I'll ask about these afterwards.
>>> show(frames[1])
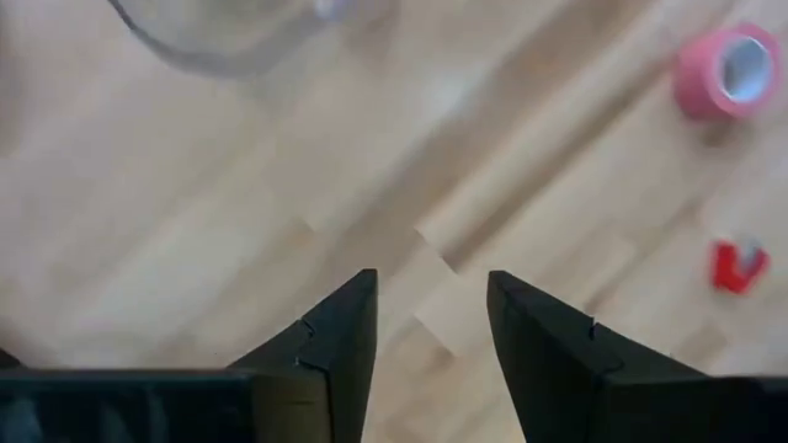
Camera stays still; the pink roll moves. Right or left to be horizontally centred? left
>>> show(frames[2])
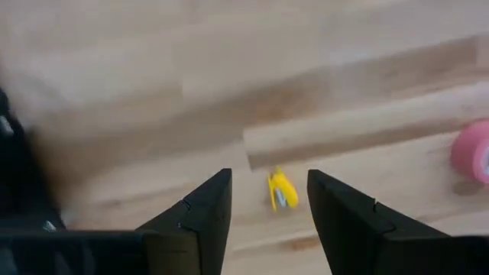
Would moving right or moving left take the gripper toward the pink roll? right
